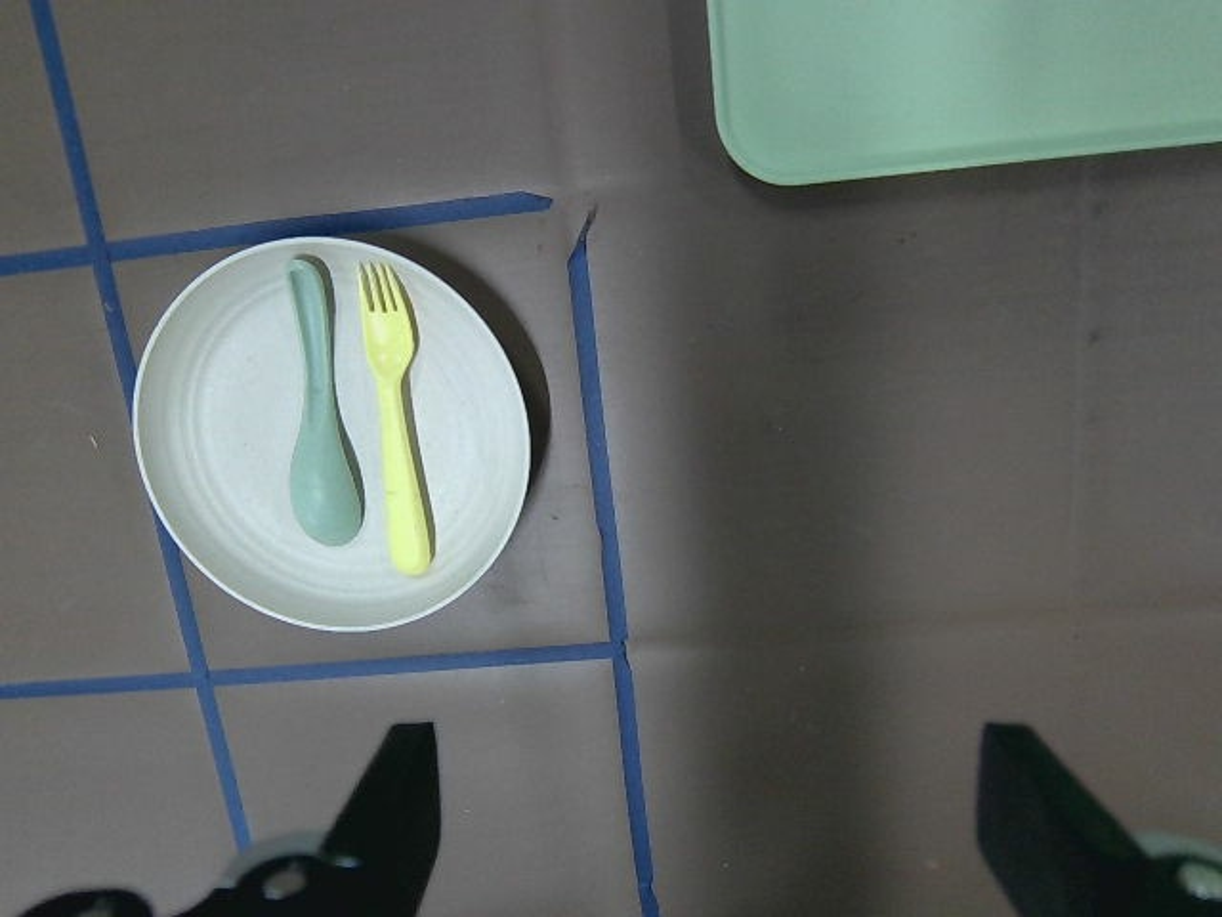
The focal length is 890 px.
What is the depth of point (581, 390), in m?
0.46
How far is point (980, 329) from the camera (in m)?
0.44
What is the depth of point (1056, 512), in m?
0.46
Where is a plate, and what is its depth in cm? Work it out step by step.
Location: (222, 371)
Edges: (134, 434), (527, 434)
Span in the image = 527 - 134 = 393 px
True span ≈ 20.3 cm
Distance from the camera = focal length * true span / span in the image = 890 * 20.3 / 393 = 46.0 cm
